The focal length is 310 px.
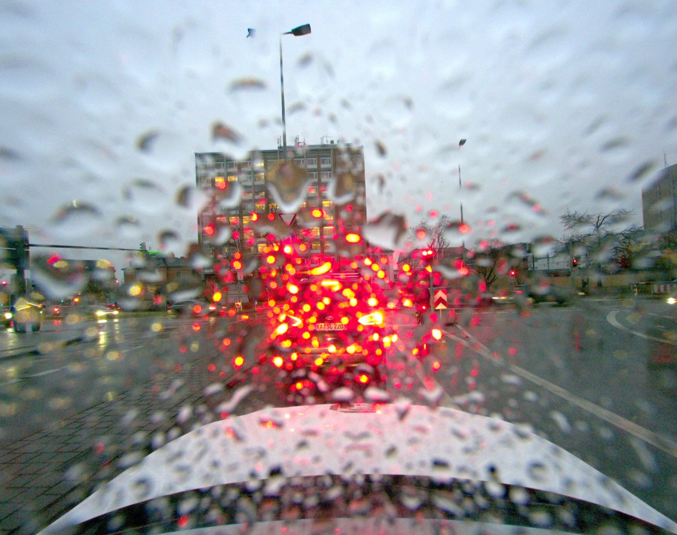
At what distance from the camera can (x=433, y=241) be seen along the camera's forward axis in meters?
15.4

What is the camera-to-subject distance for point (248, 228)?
12647 millimetres

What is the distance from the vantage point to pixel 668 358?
224 inches

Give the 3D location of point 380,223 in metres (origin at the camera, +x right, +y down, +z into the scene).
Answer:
(2.19, -2.18, 15.80)

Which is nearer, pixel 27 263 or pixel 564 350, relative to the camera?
pixel 564 350

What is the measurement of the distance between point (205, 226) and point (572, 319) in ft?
270

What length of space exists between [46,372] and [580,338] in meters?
13.0

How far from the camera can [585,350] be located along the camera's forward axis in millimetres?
6709

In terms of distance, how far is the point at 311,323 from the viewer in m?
4.83

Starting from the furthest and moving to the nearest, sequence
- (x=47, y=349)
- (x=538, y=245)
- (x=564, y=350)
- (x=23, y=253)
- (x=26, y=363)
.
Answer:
1. (x=538, y=245)
2. (x=23, y=253)
3. (x=47, y=349)
4. (x=26, y=363)
5. (x=564, y=350)

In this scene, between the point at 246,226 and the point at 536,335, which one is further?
the point at 246,226

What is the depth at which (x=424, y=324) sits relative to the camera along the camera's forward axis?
480 inches

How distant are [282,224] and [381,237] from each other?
17.7ft

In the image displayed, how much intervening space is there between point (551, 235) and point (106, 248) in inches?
2130

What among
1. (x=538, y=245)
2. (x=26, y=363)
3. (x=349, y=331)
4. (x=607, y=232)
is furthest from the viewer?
(x=538, y=245)

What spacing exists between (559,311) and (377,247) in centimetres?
917

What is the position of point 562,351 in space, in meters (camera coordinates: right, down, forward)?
(5.06, 1.87, 6.66)

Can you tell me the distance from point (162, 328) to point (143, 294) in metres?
6.72

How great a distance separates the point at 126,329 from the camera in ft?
173

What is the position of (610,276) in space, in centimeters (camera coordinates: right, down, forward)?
(4792, 163, 5241)

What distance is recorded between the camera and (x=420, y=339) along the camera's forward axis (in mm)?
12201

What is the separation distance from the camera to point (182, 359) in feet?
22.9

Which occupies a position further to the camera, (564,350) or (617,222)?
(617,222)
